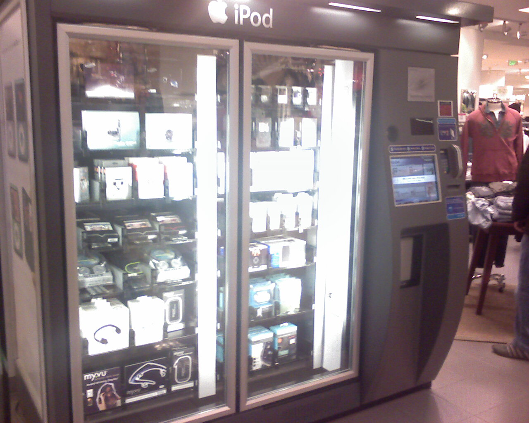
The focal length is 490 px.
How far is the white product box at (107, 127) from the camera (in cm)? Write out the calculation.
Edges: (82, 129), (139, 129)
Actual size ≈ 27.2 cm
Size in the image = 139 − 82 = 57 px
Distance from the camera = focal length × actual size / size in the image = 490 × 27.2 / 57 = 233.8 cm
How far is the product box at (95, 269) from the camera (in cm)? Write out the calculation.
Edges: (77, 274), (112, 274)
Actual size ≈ 17.2 cm
Size in the image = 112 − 77 = 35 px
Distance from the camera = focal length × actual size / size in the image = 490 × 17.2 / 35 = 240.8 cm
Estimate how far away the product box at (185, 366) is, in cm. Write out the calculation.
Edges: (184, 347), (183, 389)
Actual size ≈ 22.5 cm
Size in the image = √((184 − 183)² + (389 − 347)²) = 42 px
Distance from the camera = focal length × actual size / size in the image = 490 × 22.5 / 42 = 262.5 cm
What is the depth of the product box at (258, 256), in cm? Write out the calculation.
Edges: (258, 242), (258, 271)
Actual size ≈ 17.1 cm
Size in the image = 271 − 242 = 29 px
Distance from the camera = focal length × actual size / size in the image = 490 × 17.1 / 29 = 288.9 cm
